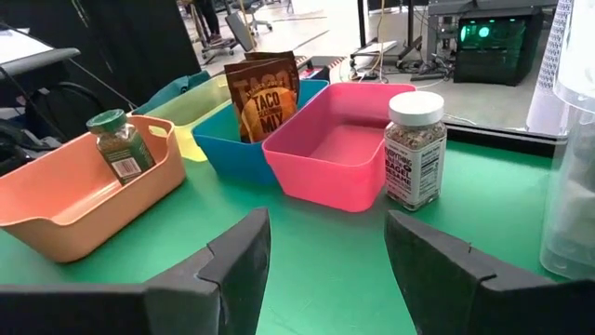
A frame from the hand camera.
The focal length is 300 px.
If only the left half of the picture were kept, would the white-lidded jar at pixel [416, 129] be cropped out?
yes
In a horizontally flipped, selfie-style version of this photo, is the white-lidded jar on the right or left?
left
